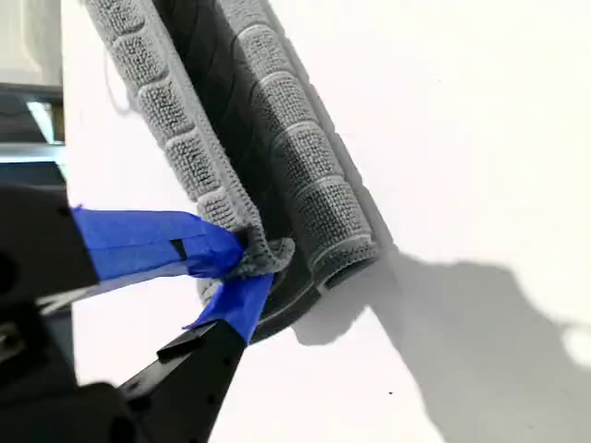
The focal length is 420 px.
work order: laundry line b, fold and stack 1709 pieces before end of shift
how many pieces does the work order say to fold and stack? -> it says to fold and stack 1709 pieces.
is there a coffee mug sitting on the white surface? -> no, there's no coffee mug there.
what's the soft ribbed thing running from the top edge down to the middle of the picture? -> a folded grey towel
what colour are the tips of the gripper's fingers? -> the fingertips are bright blue.
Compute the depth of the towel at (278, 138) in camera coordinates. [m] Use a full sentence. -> The towel at (278, 138) lies at roughly 0.152 m from the camera.
